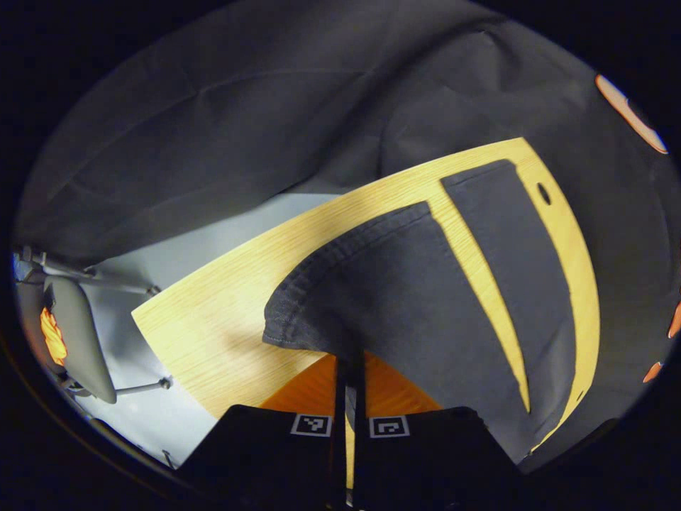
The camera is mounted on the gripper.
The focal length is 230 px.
more remote of the jeans near <438, 305> and the pale floor near <182, 262>: the pale floor
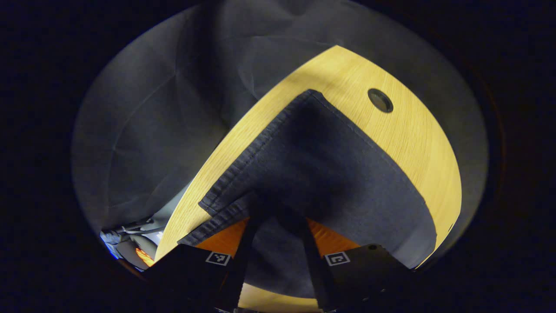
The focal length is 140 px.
more remote of the cuffs near <234, 182> and the point at <245, 241>: the cuffs near <234, 182>
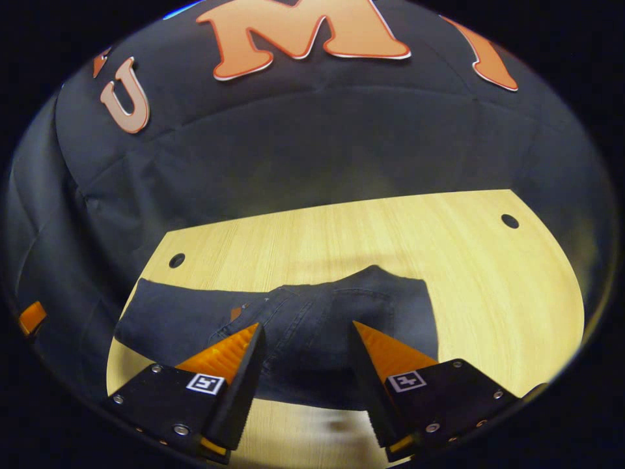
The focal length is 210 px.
more remote of the point at <432, 365> and the pale wooden counter near <469, 273>: the pale wooden counter near <469, 273>
